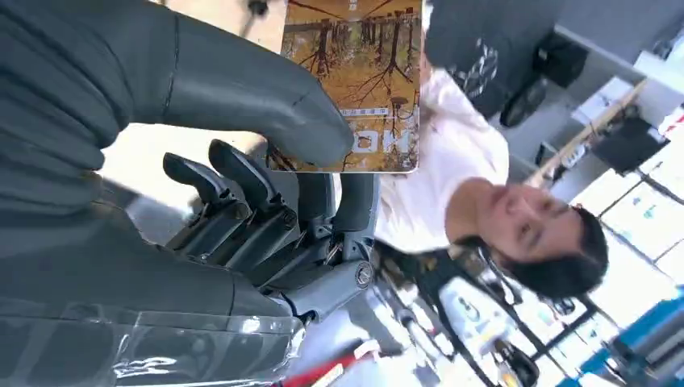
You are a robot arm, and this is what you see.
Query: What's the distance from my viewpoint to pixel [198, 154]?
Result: I'd estimate 0.56 m.
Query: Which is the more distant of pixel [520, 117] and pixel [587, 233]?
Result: I'd go with pixel [520, 117].
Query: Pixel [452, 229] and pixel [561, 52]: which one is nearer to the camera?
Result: Should be pixel [452, 229].
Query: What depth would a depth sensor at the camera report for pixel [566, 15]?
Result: 2.40 m.
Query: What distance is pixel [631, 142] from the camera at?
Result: Pixel [631, 142] sits about 2.32 m away.
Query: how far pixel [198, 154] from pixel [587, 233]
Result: Close to 0.65 m.
